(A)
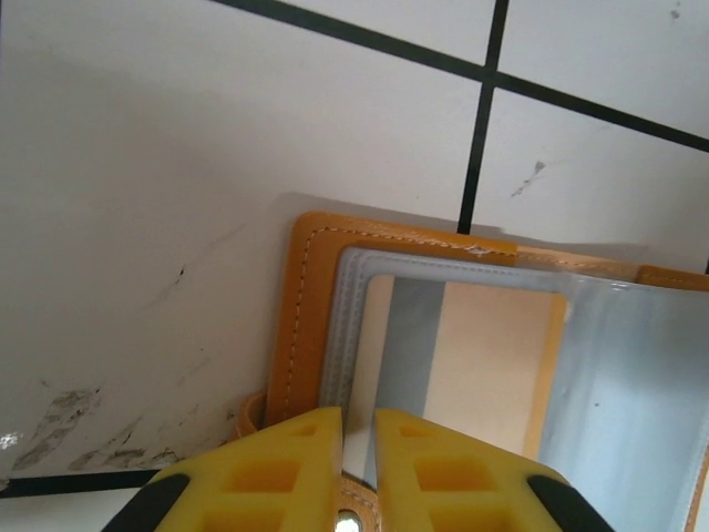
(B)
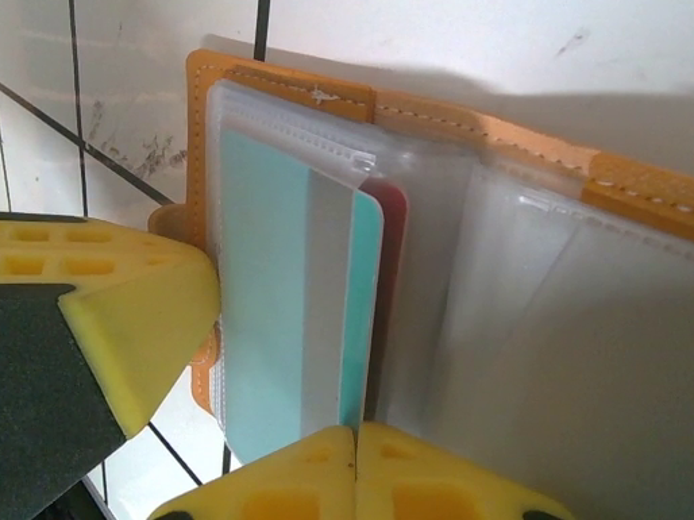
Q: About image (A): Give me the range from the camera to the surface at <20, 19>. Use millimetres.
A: roughly 74 mm
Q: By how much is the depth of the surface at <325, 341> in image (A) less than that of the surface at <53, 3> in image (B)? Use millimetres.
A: 85 mm
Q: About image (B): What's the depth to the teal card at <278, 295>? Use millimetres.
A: roughly 108 mm
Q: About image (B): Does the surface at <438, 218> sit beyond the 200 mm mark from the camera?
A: no
